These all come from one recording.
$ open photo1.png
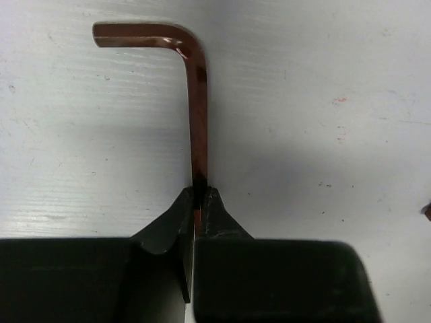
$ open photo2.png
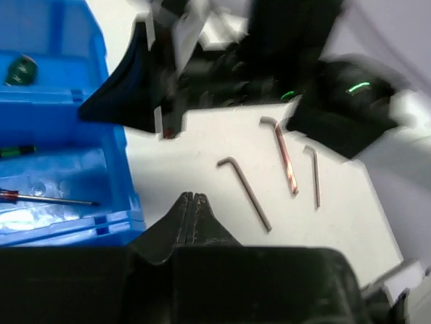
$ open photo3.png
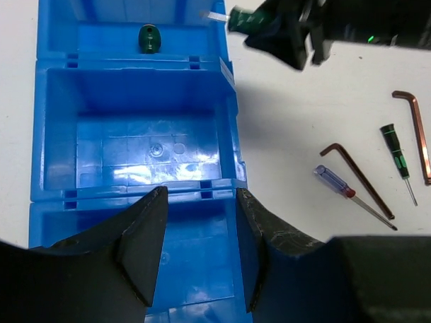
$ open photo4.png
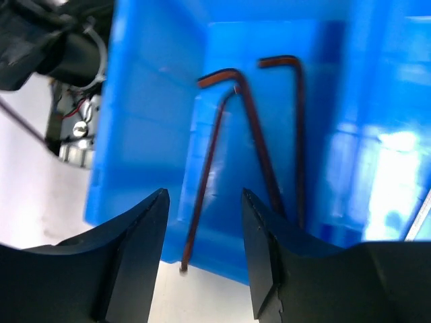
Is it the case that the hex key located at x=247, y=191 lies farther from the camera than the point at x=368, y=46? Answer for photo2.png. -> no
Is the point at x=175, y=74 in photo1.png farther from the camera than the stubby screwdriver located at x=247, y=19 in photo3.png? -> no
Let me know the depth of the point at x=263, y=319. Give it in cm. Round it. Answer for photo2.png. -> 3 cm
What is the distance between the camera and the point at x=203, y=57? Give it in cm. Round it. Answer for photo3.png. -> 33 cm
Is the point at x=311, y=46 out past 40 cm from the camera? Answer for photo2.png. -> no
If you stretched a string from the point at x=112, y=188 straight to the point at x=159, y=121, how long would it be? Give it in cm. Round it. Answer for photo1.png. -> 5 cm
